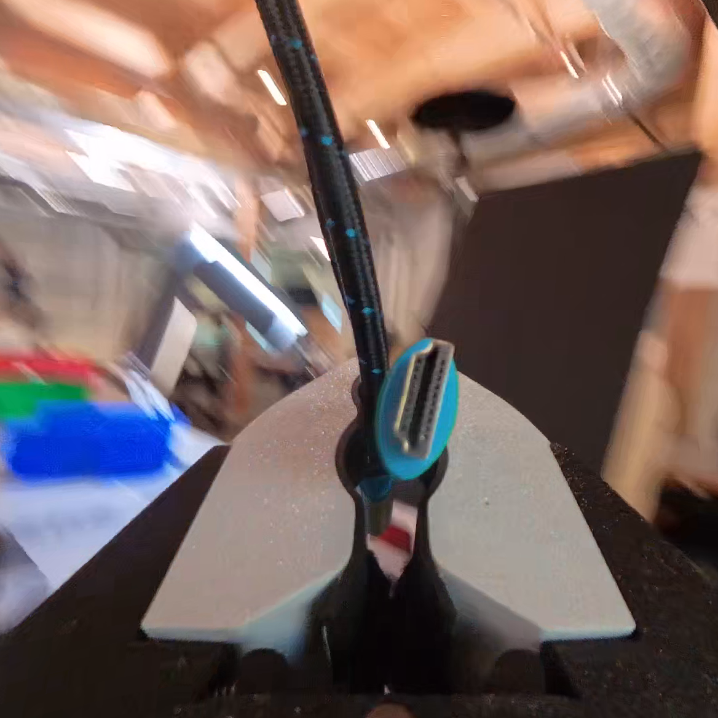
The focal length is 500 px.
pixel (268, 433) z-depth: 3.9 in
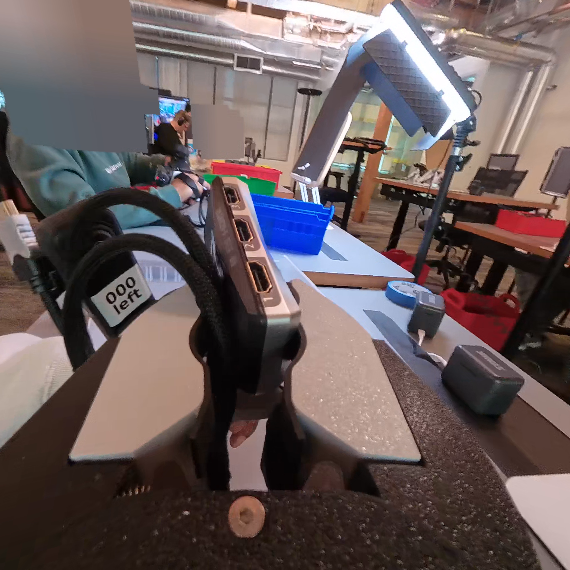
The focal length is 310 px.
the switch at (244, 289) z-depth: 3.9 in
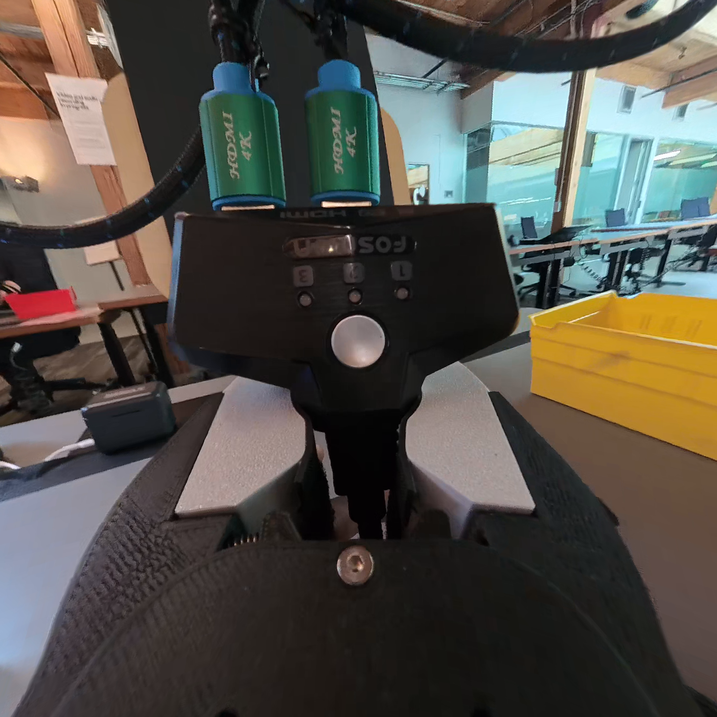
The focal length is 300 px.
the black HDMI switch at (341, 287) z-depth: 3.1 in
